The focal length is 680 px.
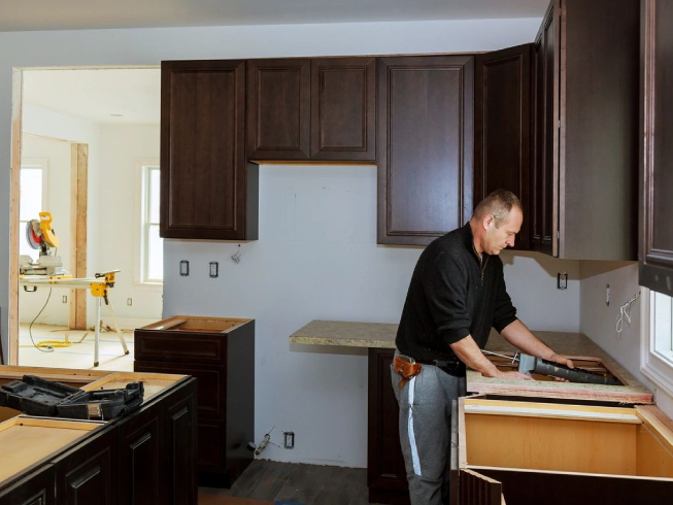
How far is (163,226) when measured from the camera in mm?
4003

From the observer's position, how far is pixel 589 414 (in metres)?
2.15

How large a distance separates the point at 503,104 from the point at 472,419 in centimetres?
179

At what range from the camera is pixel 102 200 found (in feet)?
28.3

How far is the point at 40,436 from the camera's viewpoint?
79.3 inches

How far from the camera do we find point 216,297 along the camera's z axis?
4.31 meters

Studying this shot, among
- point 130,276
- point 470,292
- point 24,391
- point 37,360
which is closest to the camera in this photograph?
point 24,391

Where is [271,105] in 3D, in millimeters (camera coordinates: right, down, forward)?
(-373, -842, 3866)

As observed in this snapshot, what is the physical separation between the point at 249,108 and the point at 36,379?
2.07m

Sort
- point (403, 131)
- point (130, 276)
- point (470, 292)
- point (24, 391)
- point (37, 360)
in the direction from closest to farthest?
point (24, 391) → point (470, 292) → point (403, 131) → point (37, 360) → point (130, 276)

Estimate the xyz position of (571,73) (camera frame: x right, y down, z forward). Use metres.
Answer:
(0.83, -0.63, 2.39)

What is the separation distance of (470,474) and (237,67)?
298cm

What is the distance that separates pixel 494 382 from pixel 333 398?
6.33 feet

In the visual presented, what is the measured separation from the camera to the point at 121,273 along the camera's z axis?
8.54 metres

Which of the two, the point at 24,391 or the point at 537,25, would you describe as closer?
the point at 24,391

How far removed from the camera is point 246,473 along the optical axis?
404 cm

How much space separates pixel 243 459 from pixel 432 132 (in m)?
2.21

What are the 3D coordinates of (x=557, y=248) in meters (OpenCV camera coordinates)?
(0.81, -0.01, 2.50)

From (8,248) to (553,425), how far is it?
12.2ft

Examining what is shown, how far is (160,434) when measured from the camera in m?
2.44

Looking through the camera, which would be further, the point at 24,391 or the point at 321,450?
the point at 321,450

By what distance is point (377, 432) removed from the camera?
3.62 meters
